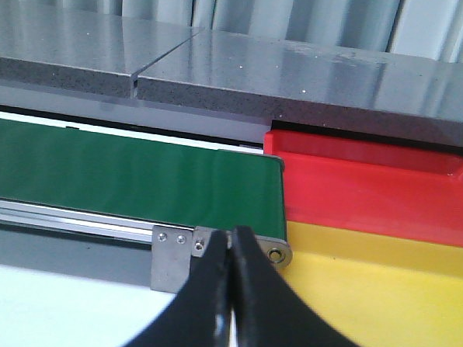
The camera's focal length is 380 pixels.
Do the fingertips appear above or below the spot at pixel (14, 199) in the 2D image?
In the 2D image, the fingertips are below the spot at pixel (14, 199).
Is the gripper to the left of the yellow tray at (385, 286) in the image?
Yep
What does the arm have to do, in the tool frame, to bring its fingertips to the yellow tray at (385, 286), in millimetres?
Shift 147 mm to the right, 177 mm down and 204 mm forward.
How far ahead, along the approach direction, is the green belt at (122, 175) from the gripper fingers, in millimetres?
Something like 239 mm.
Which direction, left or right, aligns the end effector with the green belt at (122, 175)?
Going by the photo, left.
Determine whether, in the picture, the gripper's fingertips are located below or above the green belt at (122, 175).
The gripper's fingertips appear below the green belt at (122, 175) in the picture.
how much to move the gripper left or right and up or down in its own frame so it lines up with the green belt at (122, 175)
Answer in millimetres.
To line the gripper up with the green belt at (122, 175) in its own frame, it should move 106 mm to the left and 78 mm down.
